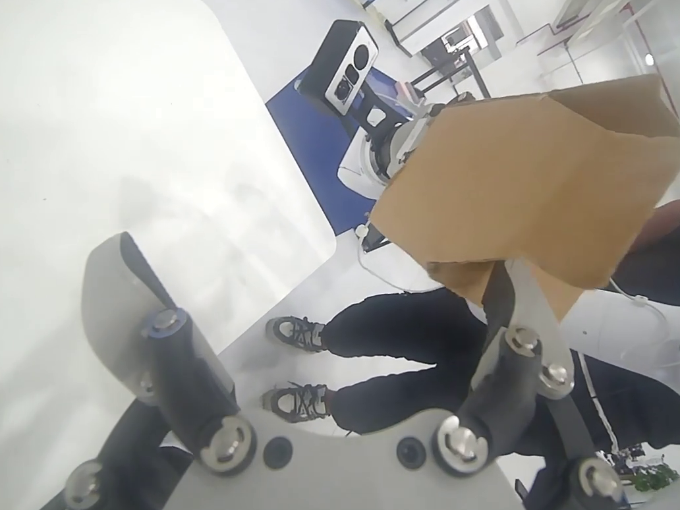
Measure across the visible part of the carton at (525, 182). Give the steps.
Real size ~ 9.3 cm
Edges: (454, 292), (591, 84)
Apparent size = sqrt((591 - 454)**2 + (292 - 84)**2) = 249 px
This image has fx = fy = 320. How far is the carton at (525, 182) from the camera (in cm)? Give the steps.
Distance from the camera = focal length * real size / apparent size = 320 * 9.3 / 249 = 12.0 cm
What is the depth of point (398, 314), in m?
0.94
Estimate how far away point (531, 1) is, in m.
5.79
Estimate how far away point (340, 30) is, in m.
0.24
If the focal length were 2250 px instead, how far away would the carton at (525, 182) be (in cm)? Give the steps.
Distance from the camera = focal length * real size / apparent size = 2250 * 9.3 / 249 = 84.0 cm
